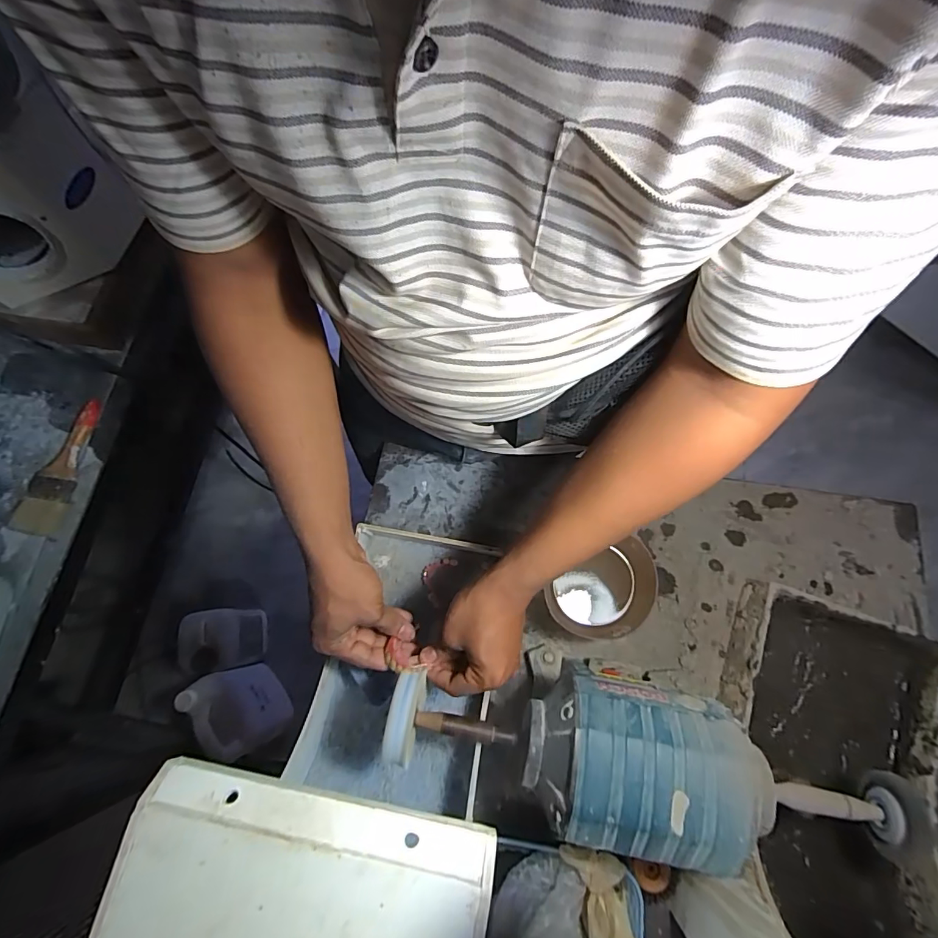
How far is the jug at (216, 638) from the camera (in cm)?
119.9
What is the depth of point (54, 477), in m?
0.66
